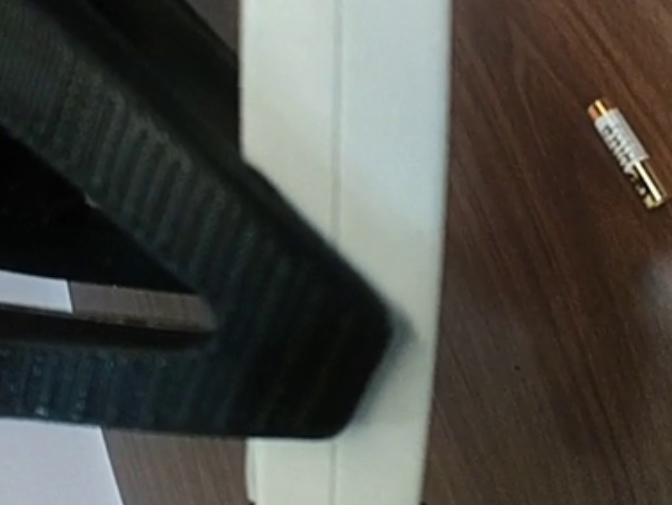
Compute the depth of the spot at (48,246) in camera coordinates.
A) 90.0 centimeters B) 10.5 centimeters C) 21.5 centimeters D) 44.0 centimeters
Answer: B)
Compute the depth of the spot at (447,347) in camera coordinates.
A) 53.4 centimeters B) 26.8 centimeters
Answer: B)
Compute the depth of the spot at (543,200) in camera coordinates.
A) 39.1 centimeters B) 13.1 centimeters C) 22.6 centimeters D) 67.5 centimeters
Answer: C)
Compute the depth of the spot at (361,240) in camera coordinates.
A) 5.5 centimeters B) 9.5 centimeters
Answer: A)
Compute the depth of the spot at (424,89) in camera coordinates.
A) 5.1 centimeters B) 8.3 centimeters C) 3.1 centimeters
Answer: A)
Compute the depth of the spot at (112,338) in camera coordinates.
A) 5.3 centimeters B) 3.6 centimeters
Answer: A)
